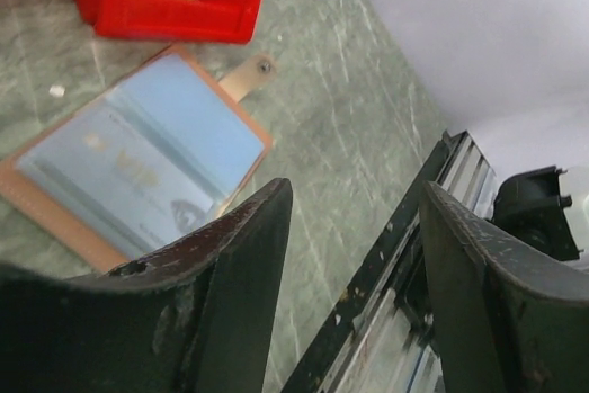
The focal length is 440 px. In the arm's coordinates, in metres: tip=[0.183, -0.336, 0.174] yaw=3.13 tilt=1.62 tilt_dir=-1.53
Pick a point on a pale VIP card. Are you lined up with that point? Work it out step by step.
Pale VIP card: at (96, 164)
Where the gripper would land, going straight down: (138, 318)
Gap right in the picture: about -0.056 m
Gap up in the picture: about 0.059 m
Picture right, in the arm's axes = (cos(yaw), sin(yaw)) = (cos(3.13), sin(3.13)) = (-1.000, 0.012)
Picture up, in the arm's axes = (-sin(yaw), cos(yaw)) = (-0.012, -1.000)
Move = gap right * picture right + gap up * picture up = -0.056 * (-1.000, 0.012) + 0.059 * (-0.012, -1.000) = (0.055, -0.060) m
New position = tip + move = (0.183, -0.336) + (0.055, -0.060) = (0.238, -0.396) m
Distance to move = sqrt(0.055^2 + (-0.060)^2) = 0.081 m
Lined up (within 0.02 m)? 0.081 >= 0.02, so no
